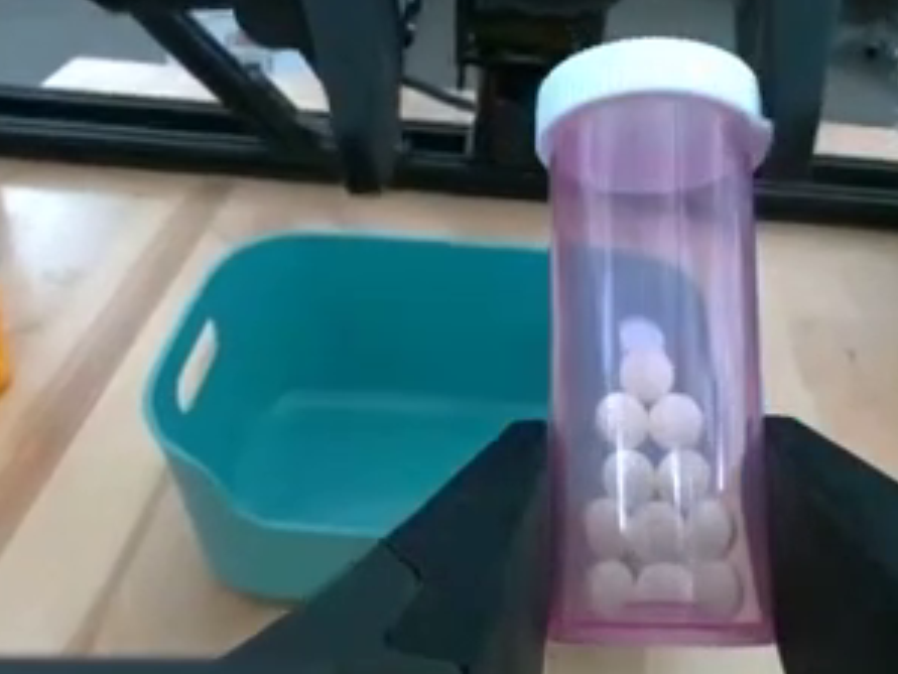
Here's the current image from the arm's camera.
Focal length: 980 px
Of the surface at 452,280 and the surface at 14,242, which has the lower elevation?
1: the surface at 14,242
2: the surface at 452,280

1: the surface at 14,242

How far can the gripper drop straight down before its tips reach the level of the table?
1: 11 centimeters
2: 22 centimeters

2: 22 centimeters

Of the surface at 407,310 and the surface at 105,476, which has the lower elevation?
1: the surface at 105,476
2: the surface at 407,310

1: the surface at 105,476

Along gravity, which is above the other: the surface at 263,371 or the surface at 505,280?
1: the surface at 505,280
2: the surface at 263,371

1: the surface at 505,280

